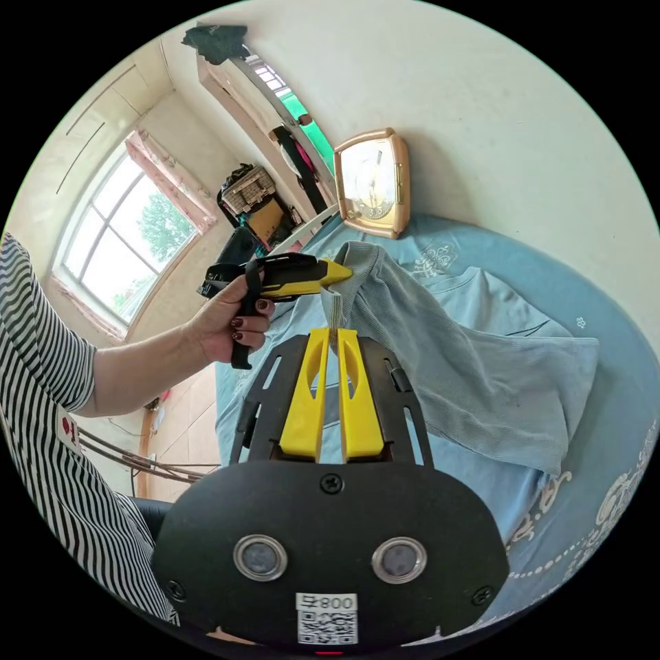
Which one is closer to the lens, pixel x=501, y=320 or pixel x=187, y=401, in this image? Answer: pixel x=501, y=320
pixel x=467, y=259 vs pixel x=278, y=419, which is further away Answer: pixel x=467, y=259
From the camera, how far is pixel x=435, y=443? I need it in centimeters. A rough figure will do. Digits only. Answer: 27
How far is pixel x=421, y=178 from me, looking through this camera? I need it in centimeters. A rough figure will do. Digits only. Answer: 50
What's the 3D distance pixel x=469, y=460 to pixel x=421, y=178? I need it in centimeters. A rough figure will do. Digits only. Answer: 81
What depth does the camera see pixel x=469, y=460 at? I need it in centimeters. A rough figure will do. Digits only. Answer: 22
